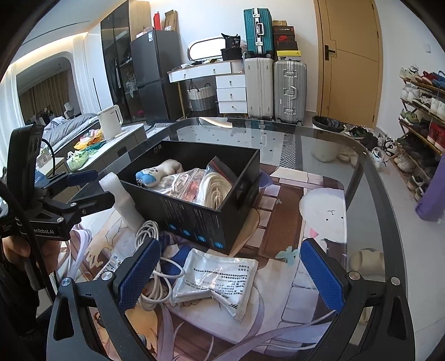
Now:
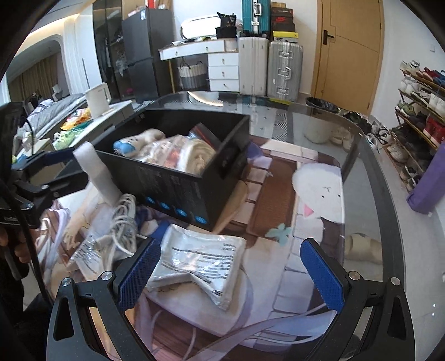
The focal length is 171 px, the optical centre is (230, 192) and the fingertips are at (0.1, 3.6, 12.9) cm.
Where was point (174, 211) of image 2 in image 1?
[194, 237]
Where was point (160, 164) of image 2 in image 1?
[181, 195]
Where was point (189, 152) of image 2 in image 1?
[207, 185]
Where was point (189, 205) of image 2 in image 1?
[209, 233]
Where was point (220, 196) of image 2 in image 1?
[235, 224]
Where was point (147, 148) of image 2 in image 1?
[167, 180]
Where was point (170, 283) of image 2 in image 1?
[192, 299]
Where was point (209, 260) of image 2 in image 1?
[226, 279]
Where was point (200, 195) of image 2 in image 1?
[219, 225]
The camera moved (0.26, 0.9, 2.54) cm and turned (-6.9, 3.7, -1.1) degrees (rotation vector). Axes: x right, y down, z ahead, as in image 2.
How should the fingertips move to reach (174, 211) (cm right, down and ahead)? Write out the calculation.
Same point in image 1: (194, 237)
Lens distortion: small
Corrected for the turn = (194, 237) rotated by (6.9, -3.7, 1.1) degrees = (183, 215)
Parallax in x = 183 - 174 = 9 px, too small to triangulate
Depth by eye ≈ 16.7 cm
Right of the camera ≈ -5.8 cm
Down from the camera ≈ 1.9 cm
Offset = (right, down, depth) - fingertips = (-5.8, 1.9, 16.7) - (0.1, 3.6, 12.9) = (-5.9, -1.7, 3.8) cm
Is that point where the fingertips would close? no
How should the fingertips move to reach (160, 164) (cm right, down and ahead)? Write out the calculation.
Same point in image 1: (181, 195)
Lens distortion: too large to triangulate
Depth by eye ≈ 16.7 cm
Right of the camera ≈ -7.3 cm
Down from the camera ≈ -2.9 cm
Offset = (right, down, depth) - fingertips = (-7.3, -2.9, 16.7) - (0.1, 3.6, 12.9) = (-7.4, -6.5, 3.8) cm
Is that point where the fingertips would close? no
